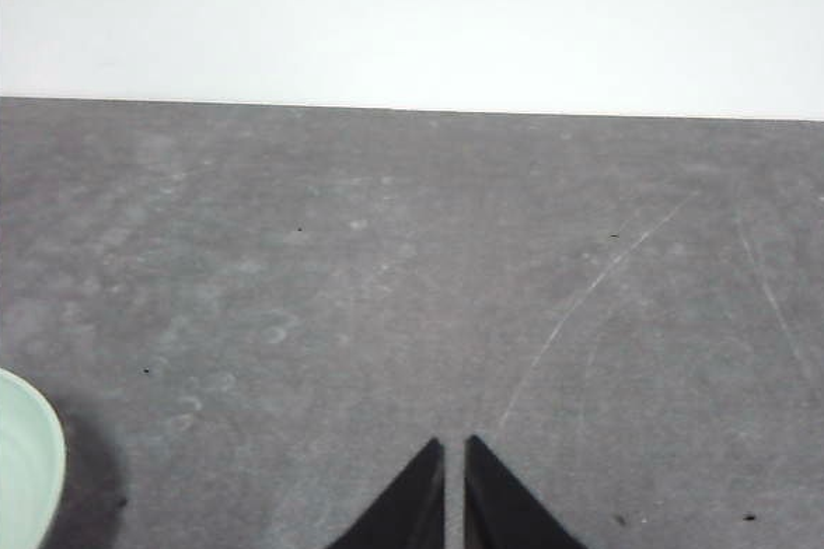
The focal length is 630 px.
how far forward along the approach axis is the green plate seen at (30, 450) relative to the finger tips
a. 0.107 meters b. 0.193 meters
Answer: a. 0.107 meters
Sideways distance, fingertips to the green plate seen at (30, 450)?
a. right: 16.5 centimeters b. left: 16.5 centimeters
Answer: b. left: 16.5 centimeters
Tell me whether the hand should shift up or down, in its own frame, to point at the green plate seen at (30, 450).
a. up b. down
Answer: b. down
